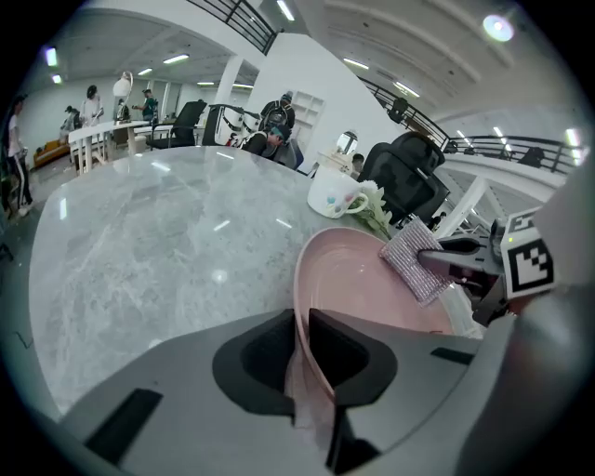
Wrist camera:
Operator: Can you tell how far the spot at x=185, y=147 is from the camera? Report lengths in millimeters.
Robot: 333
Operator: Can you tell how far the spot at x=384, y=208 is from the camera? Report lengths in millimeters.
Robot: 720
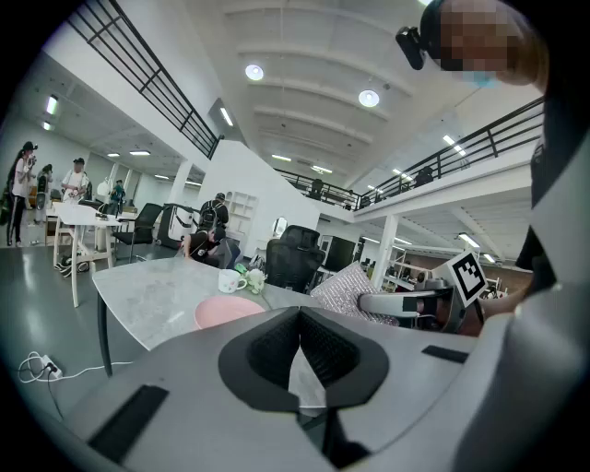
Operator: Can you tell how far the spot at x=174, y=244 is from the camera? Report lengths in millimeters.
Robot: 2672
Operator: Can you tell how far the spot at x=305, y=203 is from the camera? Report lengths in millimeters.
Robot: 4145
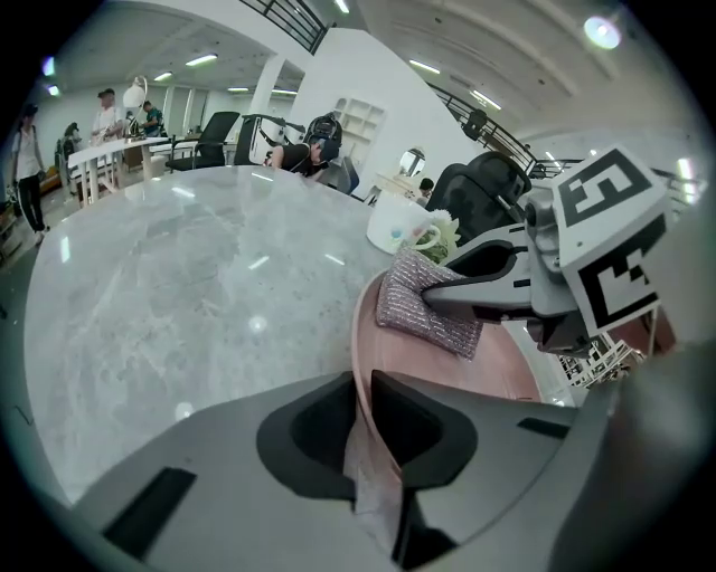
Operator: Can you tell how far the spot at x=514, y=228 is from the camera? Report lengths in millimeters.
Robot: 123
Operator: Can you tell how far the spot at x=405, y=230 is from the camera? Report lengths in millimeters.
Robot: 254
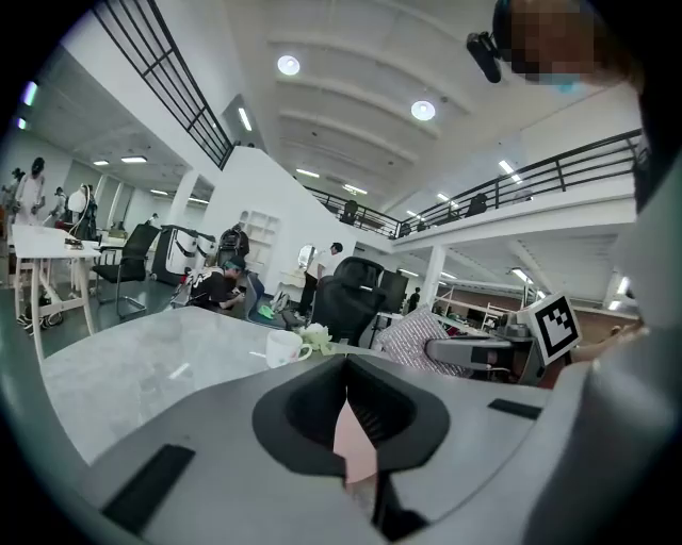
Operator: Can you tell how far the spot at x=484, y=252 is from the camera? Report lengths in millimeters.
Robot: 3251
Operator: Can you tell how far the spot at x=418, y=148 is from the camera? Report lengths in millimeters.
Robot: 3834
